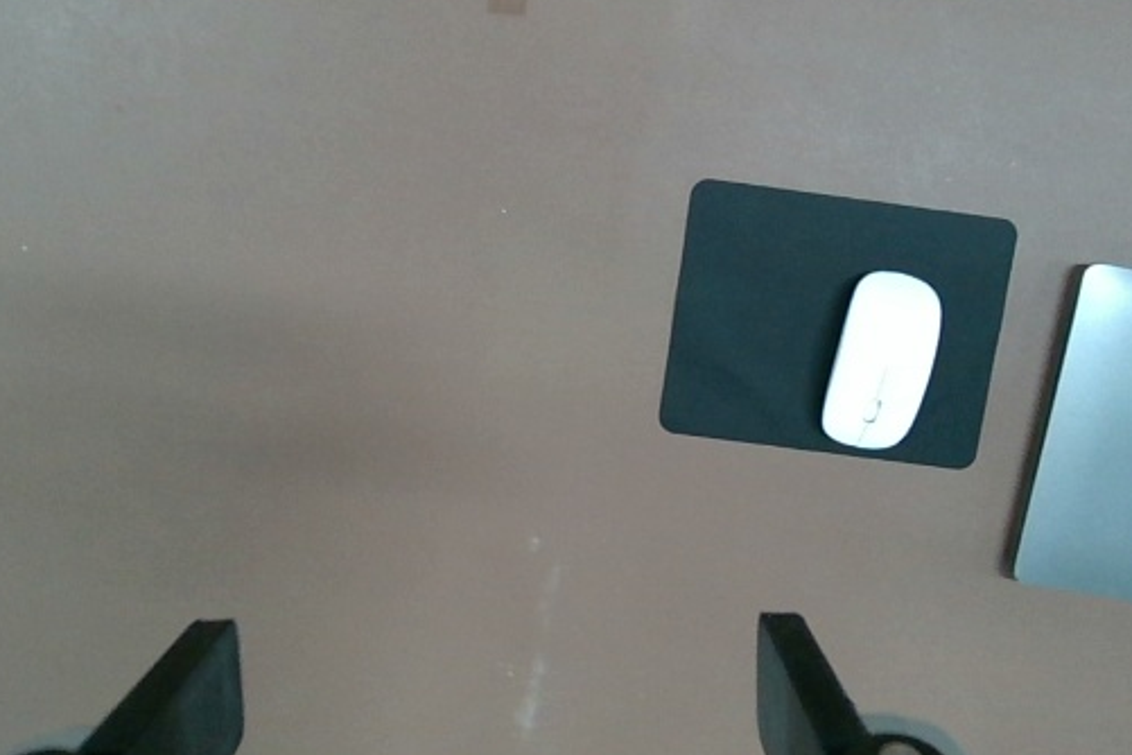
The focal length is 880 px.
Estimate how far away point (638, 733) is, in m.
0.599
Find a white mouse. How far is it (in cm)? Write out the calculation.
Pixel: (884, 358)
Edge pixels: (859, 446), (908, 277)
Apparent size = √((908 − 859)² + (446 − 277)²) = 176 px
True size ≈ 11.2 cm
Depth = focal length × true size / apparent size = 880 × 11.2 / 176 = 56.0 cm
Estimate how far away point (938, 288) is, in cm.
55.8
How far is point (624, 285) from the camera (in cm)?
55.8
